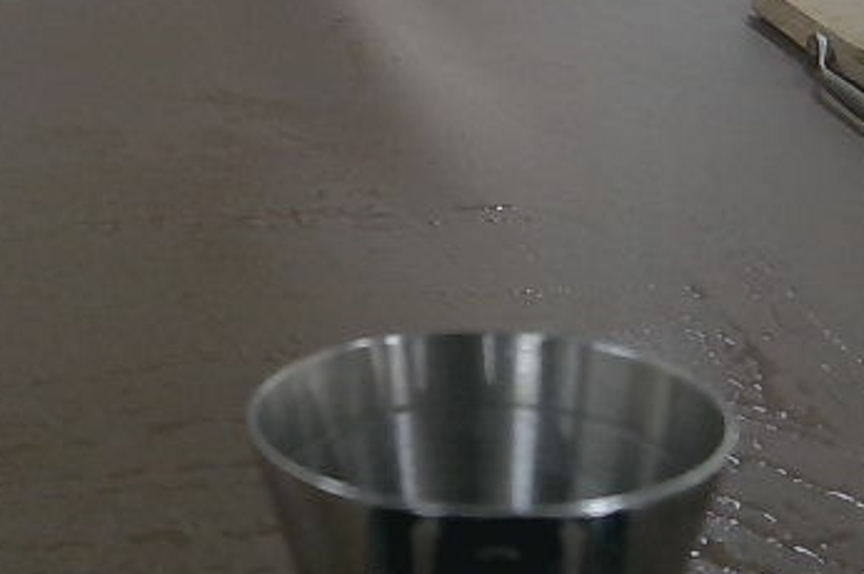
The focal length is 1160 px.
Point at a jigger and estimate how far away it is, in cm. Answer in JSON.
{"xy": [408, 432], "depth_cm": 18.3}
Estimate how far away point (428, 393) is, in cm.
18.6
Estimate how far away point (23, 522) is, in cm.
26.7
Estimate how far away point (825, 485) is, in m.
0.292
